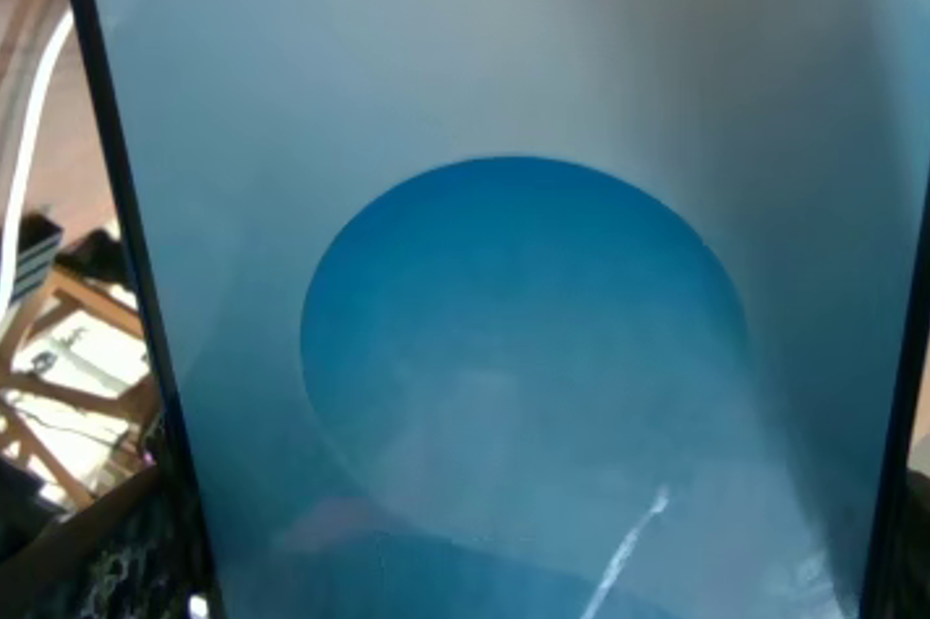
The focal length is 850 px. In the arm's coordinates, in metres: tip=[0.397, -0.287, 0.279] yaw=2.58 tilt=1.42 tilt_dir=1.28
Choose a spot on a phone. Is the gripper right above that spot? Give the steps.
Phone: at (531, 58)
Spot straight below the gripper: (533, 514)
Error right in the picture ≈ 0.042 m
Error up in the picture ≈ 0.014 m
Picture right, in the arm's axes = (cos(yaw), sin(yaw)) = (cos(2.58), sin(2.58)) = (-0.846, 0.533)
Picture up, in the arm's axes = (-sin(yaw), cos(yaw)) = (-0.533, -0.846)
Move = error right · picture right + error up · picture up = 0.042 · (-0.846, 0.533) + 0.014 · (-0.533, -0.846) = (-0.043, 0.011) m
New position = tip + move = (0.397, -0.287) + (-0.043, 0.011) = (0.354, -0.276) m
Distance to move = √((-0.043)² + 0.011²) = 0.044 m
Lined up (within 0.02 m)? 0.044 ≥ 0.02, so no
